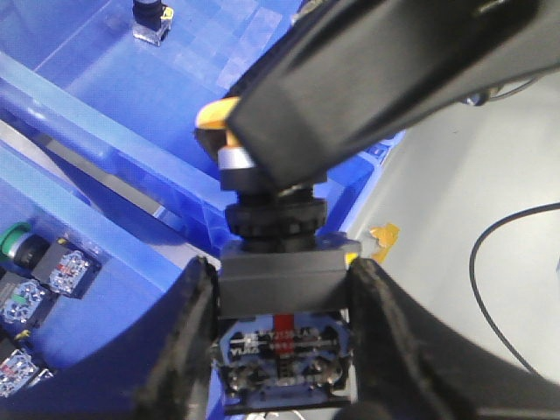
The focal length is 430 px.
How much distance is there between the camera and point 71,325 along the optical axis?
37.0 cm

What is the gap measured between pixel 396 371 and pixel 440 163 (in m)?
1.323

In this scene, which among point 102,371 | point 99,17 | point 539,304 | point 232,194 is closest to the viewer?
point 102,371

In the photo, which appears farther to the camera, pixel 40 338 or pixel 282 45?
pixel 40 338

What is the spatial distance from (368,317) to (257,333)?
0.031 m

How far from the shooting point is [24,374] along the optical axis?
32.9 cm

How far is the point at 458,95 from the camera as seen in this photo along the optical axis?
3.73 inches

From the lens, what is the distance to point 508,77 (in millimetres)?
94

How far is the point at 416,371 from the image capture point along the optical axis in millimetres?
64

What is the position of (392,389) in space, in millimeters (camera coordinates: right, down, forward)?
(20, 35, 76)

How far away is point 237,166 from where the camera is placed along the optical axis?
0.364 ft

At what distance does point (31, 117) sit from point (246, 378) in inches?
11.39

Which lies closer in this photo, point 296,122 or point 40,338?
point 296,122

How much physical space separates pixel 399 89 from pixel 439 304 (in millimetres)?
1153

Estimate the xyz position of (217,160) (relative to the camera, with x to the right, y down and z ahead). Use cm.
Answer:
(-1.9, -0.9, 12.6)

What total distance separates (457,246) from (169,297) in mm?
1220

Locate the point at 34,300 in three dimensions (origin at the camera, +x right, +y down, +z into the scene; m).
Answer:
(-0.198, 0.087, 0.350)

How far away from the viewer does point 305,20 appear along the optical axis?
93mm

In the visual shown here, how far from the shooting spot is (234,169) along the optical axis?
0.365ft

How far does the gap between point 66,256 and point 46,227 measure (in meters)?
0.036

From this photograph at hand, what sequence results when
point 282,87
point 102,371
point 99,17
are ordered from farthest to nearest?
point 99,17 > point 282,87 > point 102,371

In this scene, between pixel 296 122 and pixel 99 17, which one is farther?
pixel 99 17

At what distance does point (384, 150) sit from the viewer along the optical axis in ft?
0.959
